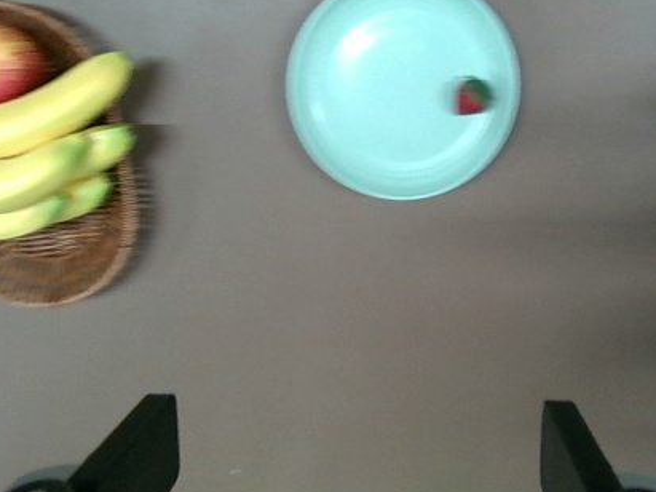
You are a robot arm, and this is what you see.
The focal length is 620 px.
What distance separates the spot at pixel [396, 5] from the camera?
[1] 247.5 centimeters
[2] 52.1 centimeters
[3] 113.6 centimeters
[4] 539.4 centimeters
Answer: 2
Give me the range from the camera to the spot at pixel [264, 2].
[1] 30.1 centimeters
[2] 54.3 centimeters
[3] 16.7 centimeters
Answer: 2
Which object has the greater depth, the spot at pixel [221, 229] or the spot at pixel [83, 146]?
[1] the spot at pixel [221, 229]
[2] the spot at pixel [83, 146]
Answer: 1
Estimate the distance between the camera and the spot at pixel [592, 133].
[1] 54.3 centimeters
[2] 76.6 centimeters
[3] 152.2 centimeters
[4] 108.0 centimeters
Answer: 1
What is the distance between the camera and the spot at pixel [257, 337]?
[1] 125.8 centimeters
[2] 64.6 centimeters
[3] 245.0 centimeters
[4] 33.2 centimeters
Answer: 2
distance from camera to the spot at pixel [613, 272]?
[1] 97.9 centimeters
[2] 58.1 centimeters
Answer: 2
